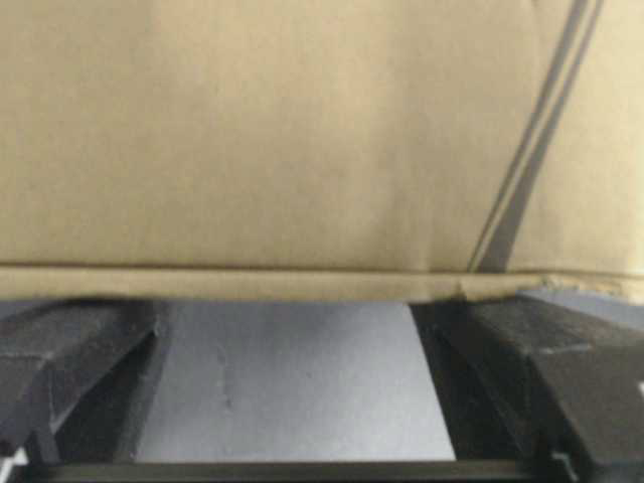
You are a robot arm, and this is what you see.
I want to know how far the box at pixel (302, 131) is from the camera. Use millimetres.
108 mm.

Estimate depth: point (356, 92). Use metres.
0.108 m.

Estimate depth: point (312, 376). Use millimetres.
159 mm.

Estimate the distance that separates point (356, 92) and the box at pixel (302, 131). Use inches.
0.4 in.

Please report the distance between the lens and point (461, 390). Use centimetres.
12.4 cm.

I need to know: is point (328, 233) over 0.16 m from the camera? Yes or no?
No.

